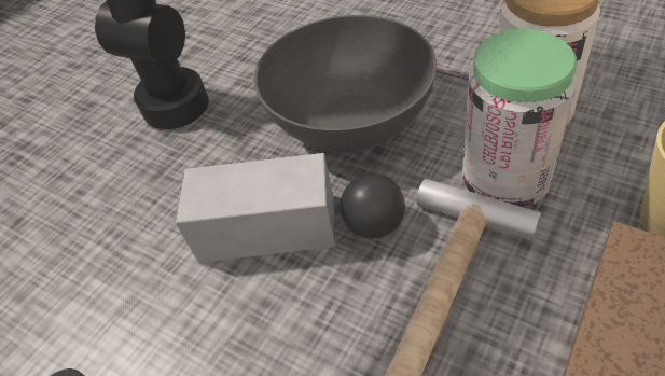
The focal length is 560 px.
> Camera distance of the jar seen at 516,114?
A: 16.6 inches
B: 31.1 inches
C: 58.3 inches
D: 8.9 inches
A: 16.6 inches
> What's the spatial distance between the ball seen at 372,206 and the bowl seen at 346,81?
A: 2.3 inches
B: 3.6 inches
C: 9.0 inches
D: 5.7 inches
C: 9.0 inches
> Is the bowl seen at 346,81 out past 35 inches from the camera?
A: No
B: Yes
A: No
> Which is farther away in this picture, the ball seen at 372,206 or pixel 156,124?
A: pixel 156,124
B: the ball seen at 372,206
A: pixel 156,124
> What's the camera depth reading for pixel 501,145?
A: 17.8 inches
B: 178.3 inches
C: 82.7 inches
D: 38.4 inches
A: 17.8 inches
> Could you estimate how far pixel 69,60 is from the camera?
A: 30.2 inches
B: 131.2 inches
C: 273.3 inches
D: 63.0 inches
A: 30.2 inches
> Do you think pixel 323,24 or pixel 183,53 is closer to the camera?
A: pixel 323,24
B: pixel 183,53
A: pixel 323,24
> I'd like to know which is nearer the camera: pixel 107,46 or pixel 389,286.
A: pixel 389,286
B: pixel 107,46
A: pixel 389,286
